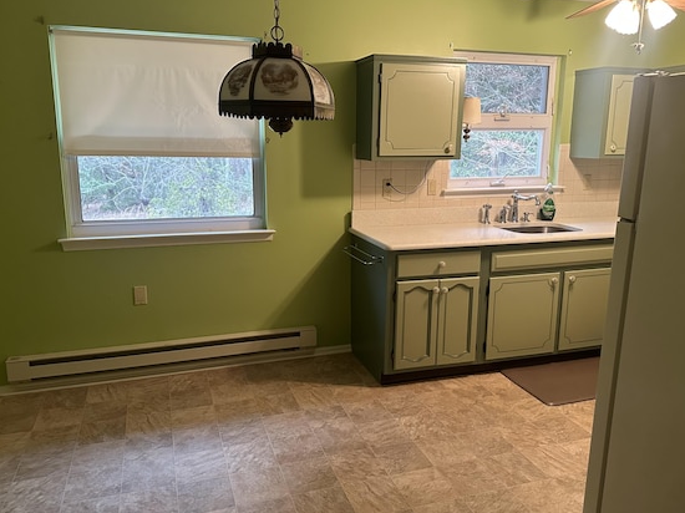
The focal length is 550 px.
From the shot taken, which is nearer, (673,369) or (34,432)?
(673,369)

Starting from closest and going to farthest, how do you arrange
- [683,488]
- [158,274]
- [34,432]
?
[683,488] → [34,432] → [158,274]

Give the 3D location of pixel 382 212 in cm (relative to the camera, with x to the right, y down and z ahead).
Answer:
(27, -30, 370)

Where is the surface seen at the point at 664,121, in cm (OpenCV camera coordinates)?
(98, -41, 170)

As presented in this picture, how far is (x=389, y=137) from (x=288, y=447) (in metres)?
1.85

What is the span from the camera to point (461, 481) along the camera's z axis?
2417 mm

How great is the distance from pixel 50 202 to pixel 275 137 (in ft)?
4.40

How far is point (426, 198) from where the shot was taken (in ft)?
12.4

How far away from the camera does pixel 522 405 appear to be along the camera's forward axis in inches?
122

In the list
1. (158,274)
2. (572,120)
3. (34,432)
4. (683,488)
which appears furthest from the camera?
(572,120)

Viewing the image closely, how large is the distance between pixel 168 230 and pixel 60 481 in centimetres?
151

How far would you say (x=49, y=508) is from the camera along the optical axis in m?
2.21

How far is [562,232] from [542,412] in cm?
125

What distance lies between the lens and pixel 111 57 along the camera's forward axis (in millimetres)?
3061

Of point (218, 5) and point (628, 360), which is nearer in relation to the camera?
point (628, 360)

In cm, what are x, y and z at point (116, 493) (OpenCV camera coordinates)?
(-95, 100, 231)

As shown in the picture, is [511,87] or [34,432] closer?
[34,432]

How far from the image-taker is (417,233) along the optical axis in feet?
11.4

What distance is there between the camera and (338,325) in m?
3.80

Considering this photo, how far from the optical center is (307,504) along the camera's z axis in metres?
2.26

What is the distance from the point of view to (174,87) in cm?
319

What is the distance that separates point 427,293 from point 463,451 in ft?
3.06

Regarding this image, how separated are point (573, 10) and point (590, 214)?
1.46 m
